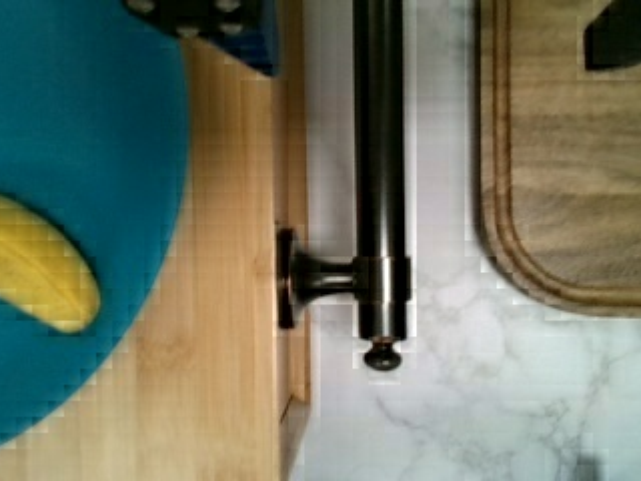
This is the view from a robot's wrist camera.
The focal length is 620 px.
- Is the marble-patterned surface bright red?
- No, the marble-patterned surface is white with grey veins.
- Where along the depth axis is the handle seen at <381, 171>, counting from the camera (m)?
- 0.259 m
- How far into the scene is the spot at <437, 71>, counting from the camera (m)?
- 0.344 m
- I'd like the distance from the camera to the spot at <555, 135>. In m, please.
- 0.325 m
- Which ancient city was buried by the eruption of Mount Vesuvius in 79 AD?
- Pompeii
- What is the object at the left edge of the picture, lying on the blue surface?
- It is a yellow banana, only partly in view.
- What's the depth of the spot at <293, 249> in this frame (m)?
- 0.254 m
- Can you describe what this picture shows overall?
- This is a close view of a light wooden surface with a dark metal bar fixed to its edge, next to a white marble-patterned surface. Something yellow rests on a round blue item on the left, and a grooved wooden board lies on the right. Dark parts, probably the gripper's, poke in at the top.
